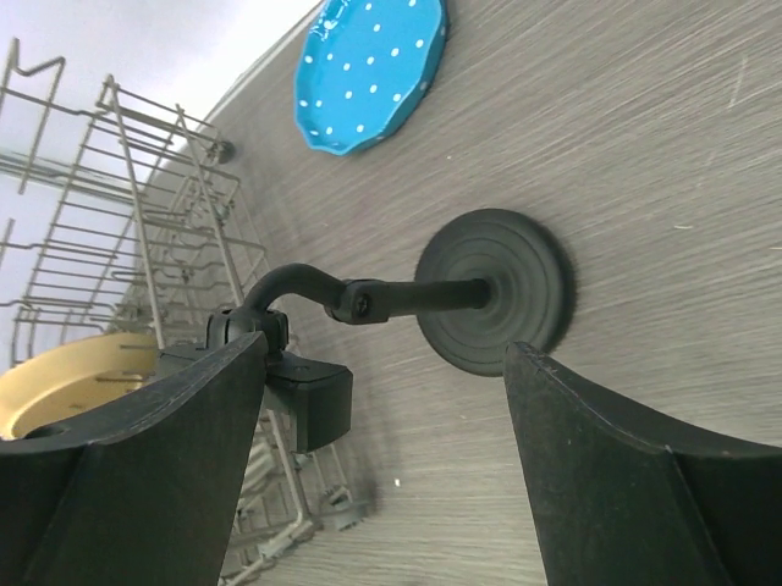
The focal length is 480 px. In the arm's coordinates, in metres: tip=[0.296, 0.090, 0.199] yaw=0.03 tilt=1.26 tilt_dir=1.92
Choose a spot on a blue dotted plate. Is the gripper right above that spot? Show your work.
Blue dotted plate: at (373, 51)
Where the gripper would land: (609, 380)
Gap right in the picture ≈ -0.176 m
Gap up in the picture ≈ 0.316 m
Picture right, in the arm's axes = (cos(yaw), sin(yaw)) = (cos(0.03), sin(0.03)) = (1.000, 0.030)
Picture up, in the arm's axes = (-sin(yaw), cos(yaw)) = (-0.030, 1.000)
Move = gap right · picture right + gap up · picture up = -0.176 · (1.000, 0.030) + 0.316 · (-0.030, 1.000) = (-0.185, 0.311) m
Target = tip + move = (0.296, 0.090) + (-0.185, 0.311) = (0.111, 0.401) m
Distance to move = √((-0.185)² + 0.311²) = 0.362 m
Lined up (within 0.02 m)? 0.362 ≥ 0.02, so no
